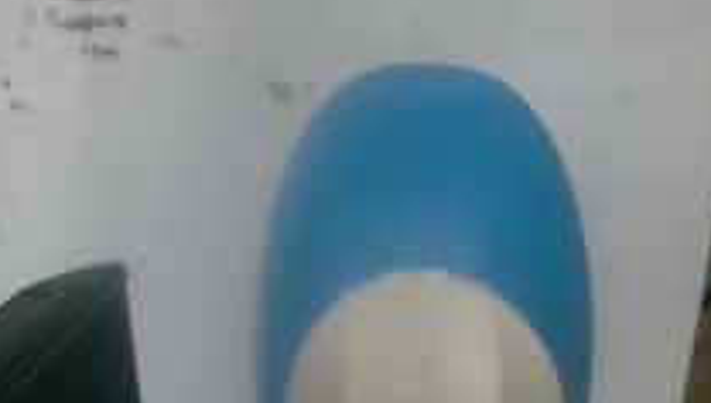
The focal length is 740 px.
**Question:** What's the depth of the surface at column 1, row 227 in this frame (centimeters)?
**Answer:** 28cm

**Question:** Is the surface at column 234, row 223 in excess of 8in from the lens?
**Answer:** yep

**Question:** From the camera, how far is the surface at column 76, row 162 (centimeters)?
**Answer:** 28cm

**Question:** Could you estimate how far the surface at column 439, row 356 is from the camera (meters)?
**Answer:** 0.08m

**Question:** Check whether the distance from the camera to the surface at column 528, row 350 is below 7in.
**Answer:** yep

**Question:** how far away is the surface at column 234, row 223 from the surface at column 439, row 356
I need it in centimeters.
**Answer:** 20cm

